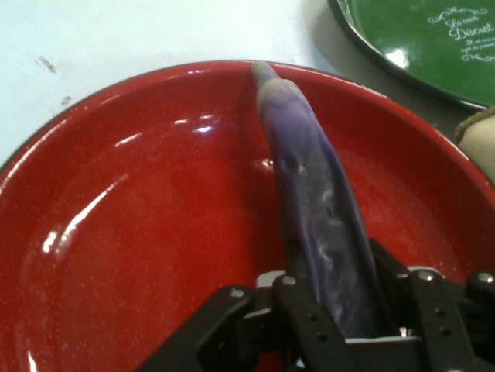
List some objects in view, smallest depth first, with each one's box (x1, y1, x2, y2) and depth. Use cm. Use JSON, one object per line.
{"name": "beige round object", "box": [456, 108, 495, 184], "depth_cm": 23.9}
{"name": "red plate", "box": [0, 62, 495, 372], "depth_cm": 24.7}
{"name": "green plate", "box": [329, 0, 495, 108], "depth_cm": 33.6}

